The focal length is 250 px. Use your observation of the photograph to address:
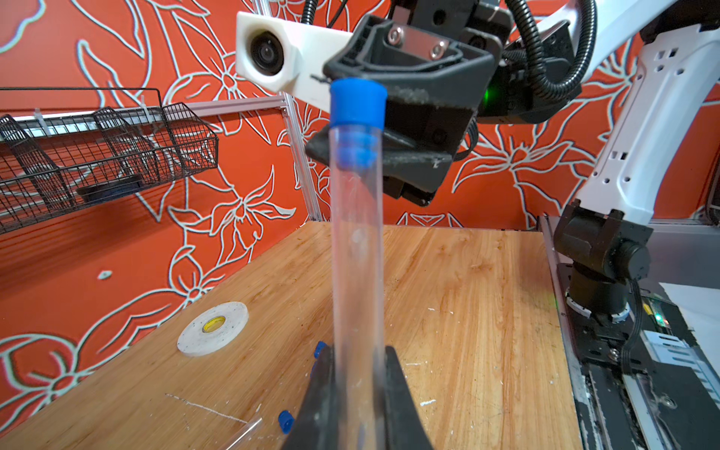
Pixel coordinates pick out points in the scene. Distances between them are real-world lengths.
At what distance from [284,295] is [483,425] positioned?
0.413 m

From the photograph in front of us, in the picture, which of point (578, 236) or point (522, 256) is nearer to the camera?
point (578, 236)

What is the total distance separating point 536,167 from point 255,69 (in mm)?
686

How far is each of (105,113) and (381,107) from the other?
2.016 feet

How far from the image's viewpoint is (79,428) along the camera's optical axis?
1.185 ft

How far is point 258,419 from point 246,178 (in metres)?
0.596

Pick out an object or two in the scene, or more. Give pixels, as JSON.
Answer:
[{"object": "clear test tube", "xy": [356, 253]}, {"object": "blue stopper", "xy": [357, 103]}]

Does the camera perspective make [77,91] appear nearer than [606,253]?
No

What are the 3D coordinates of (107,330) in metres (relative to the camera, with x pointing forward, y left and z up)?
(0.496, 0.506, -0.208)

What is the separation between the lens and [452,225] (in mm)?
778

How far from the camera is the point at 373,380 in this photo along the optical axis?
6.6cm

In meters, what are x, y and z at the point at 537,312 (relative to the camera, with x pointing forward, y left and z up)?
(0.389, -0.266, -0.137)

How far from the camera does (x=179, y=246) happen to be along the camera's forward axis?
23.65 inches

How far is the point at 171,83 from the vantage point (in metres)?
0.574

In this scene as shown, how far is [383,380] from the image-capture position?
6.7cm

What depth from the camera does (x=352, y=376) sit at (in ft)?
0.215

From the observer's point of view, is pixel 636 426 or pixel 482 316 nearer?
pixel 636 426

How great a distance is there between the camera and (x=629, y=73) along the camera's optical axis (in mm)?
500
